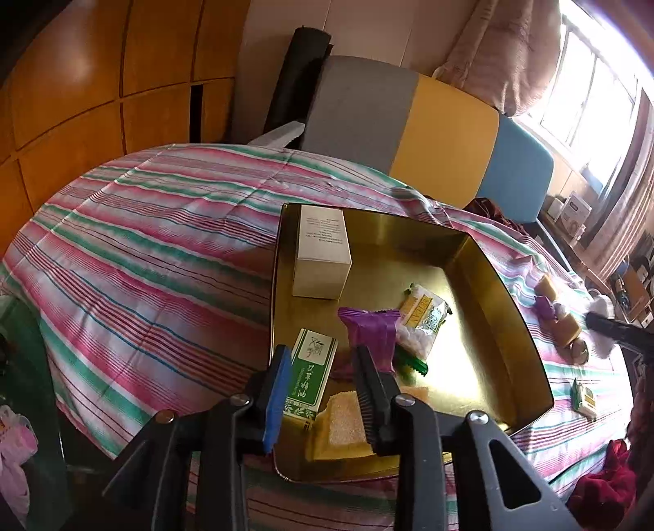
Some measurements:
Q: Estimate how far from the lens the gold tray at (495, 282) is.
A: 27.1 cm
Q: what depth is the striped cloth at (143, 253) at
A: 25.4 cm
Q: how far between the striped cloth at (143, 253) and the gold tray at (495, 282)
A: 44.8 cm
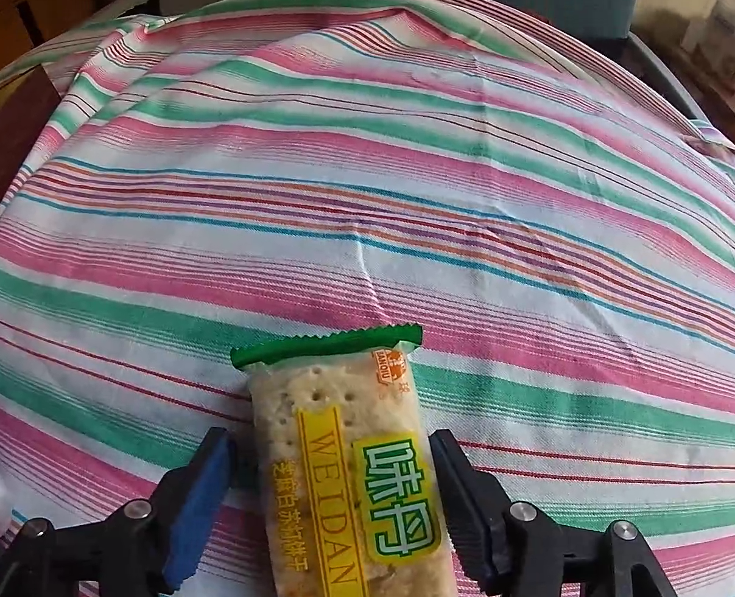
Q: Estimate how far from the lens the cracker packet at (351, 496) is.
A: 8.7 cm
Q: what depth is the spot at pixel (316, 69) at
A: 22.3 cm
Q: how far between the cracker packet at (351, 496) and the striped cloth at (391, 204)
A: 12.2 cm
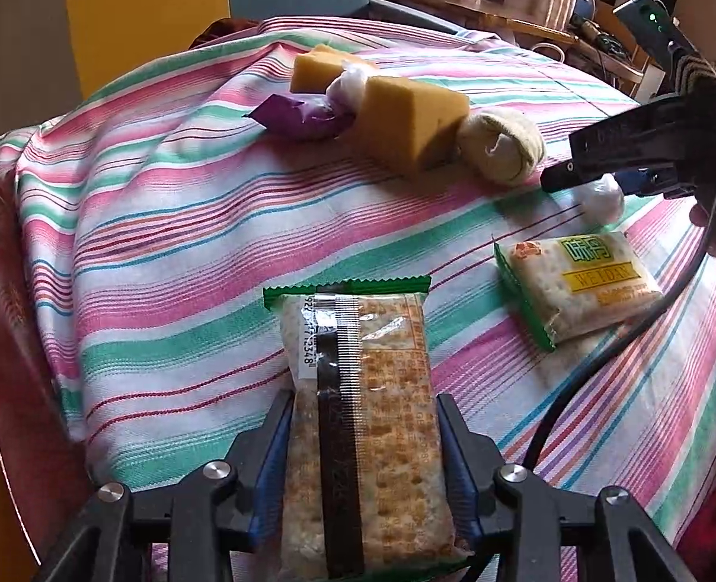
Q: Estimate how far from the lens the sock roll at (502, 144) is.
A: 19.2 cm
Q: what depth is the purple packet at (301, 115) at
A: 20.2 cm
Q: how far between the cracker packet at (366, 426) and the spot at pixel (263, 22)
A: 43.4 cm
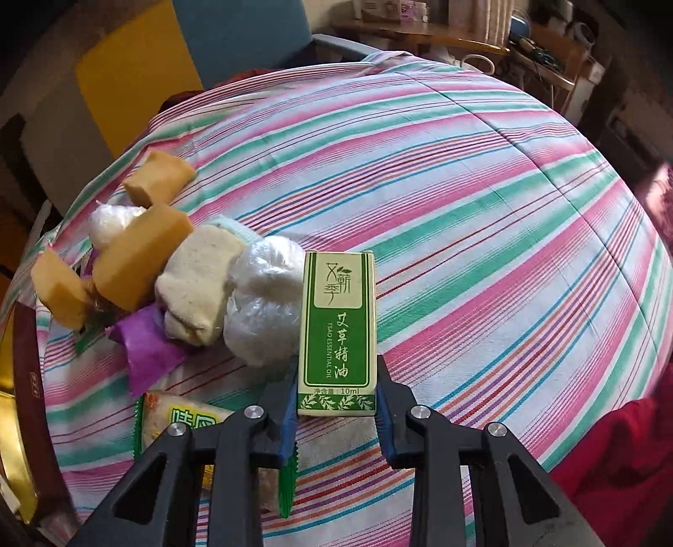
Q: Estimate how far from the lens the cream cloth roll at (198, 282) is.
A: 12.5 cm
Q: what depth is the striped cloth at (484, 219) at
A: 16.6 cm
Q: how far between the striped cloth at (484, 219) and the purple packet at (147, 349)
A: 24.2 cm
